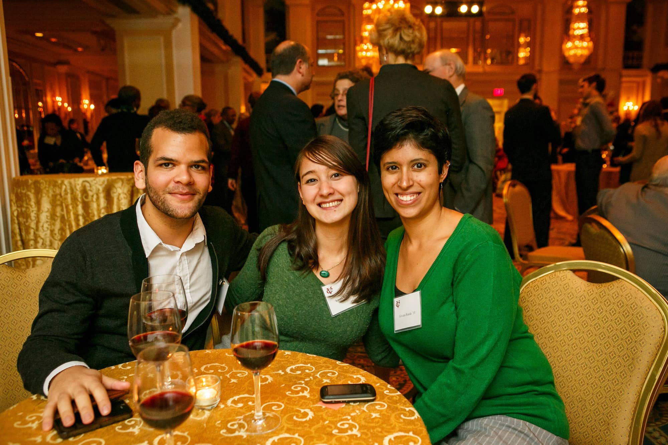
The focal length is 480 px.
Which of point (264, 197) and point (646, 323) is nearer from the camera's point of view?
point (646, 323)

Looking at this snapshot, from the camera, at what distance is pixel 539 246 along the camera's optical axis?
14.9 feet

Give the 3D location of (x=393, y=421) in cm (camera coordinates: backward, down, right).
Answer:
(-101, 42, 12)

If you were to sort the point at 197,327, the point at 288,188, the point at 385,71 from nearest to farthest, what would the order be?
the point at 197,327 < the point at 385,71 < the point at 288,188

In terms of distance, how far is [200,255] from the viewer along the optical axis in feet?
5.49

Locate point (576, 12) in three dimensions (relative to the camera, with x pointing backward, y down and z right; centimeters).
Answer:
(-977, -427, 493)

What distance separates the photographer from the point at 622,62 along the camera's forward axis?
14688 mm

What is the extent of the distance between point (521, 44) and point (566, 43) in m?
4.32

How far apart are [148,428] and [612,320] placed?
1.27 meters

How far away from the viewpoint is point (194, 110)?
491 centimetres

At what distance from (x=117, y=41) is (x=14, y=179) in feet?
12.7

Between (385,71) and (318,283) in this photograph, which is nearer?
(318,283)

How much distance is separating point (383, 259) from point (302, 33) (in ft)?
43.9

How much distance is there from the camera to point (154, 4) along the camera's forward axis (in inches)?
218

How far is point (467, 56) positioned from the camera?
14.6 m

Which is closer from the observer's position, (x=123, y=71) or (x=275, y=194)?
(x=275, y=194)

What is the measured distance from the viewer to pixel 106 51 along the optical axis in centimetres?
1180

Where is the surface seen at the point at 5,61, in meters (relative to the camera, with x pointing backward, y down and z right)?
(-2.78, -0.93, -1.90)

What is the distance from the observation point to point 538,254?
3527mm

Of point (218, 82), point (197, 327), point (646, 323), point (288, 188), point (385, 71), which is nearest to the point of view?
point (646, 323)

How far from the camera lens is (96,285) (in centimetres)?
145

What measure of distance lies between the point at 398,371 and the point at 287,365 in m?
1.73

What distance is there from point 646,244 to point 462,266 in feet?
4.72
